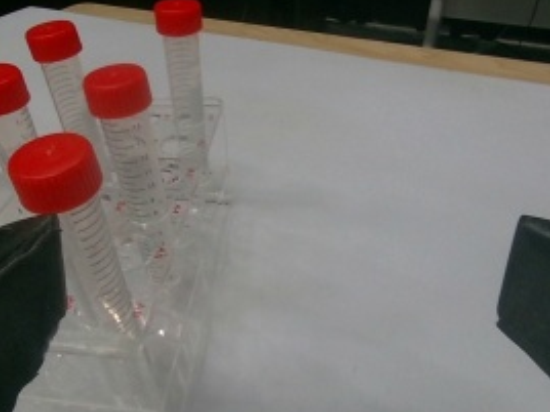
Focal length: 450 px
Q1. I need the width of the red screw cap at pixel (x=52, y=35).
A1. Somewhere near 1.9cm.

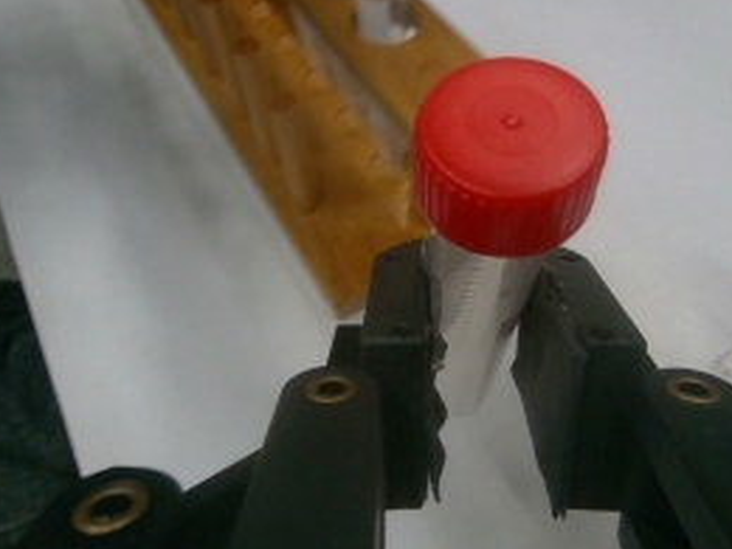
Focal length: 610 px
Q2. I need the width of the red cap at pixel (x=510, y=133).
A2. Somewhere near 1.5cm.

